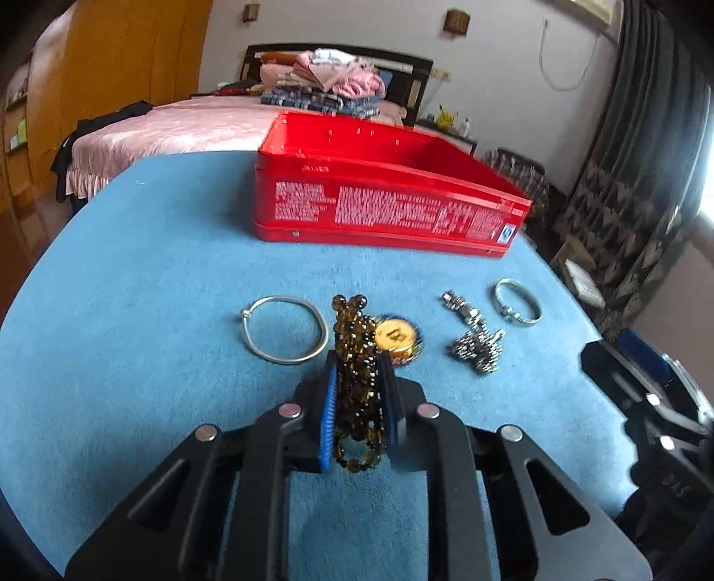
Out of point (559,231) and point (569,365), which one is the farther away? Point (559,231)
point (279,352) further from lens than point (400,87)
Write 1 for yes and 0 for no. 0
How far from the camera would you say point (444,96) is? Give it in centimeters. 175.4 cm
Answer this for the image: point (417,134) closer to the camera than point (515,223)? Write 1 for yes and 0 for no. 0
Find the distance between point (444,96) and point (279,352). Give it in centimeters. 243.4 cm
